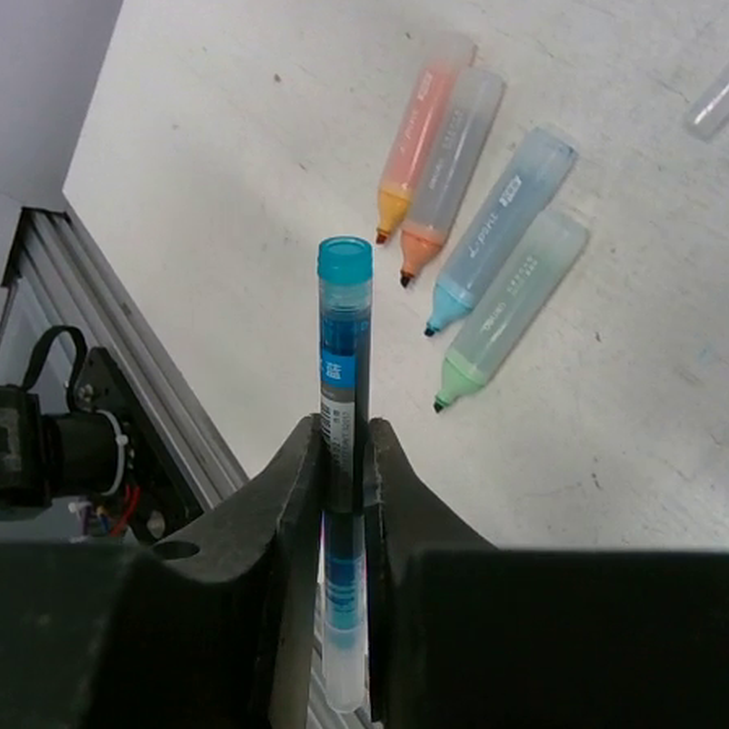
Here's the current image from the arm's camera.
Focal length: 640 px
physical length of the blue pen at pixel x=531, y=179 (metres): 0.10
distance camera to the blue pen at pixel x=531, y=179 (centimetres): 26
